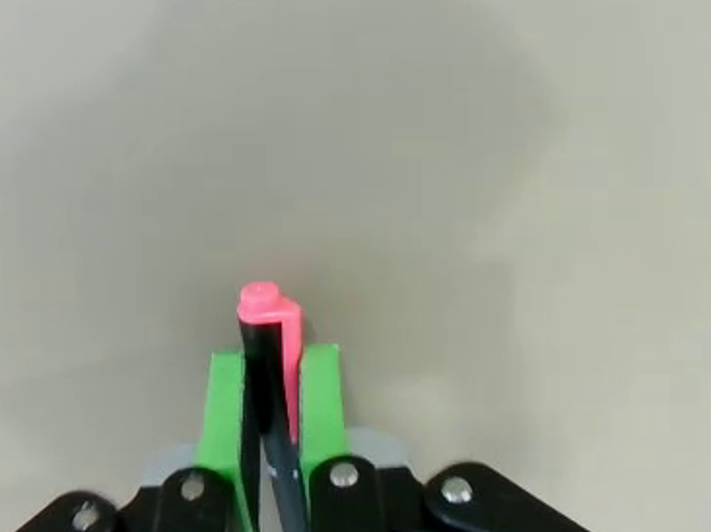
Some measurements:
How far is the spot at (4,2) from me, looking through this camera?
12.5 centimetres or so.
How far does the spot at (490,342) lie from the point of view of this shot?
It's about 17.6 centimetres away.
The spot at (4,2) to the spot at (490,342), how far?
I get 13.8 centimetres.
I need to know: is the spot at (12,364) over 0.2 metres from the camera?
nope
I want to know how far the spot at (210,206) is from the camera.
Maybe 15.1 centimetres.
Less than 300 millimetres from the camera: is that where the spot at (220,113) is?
yep
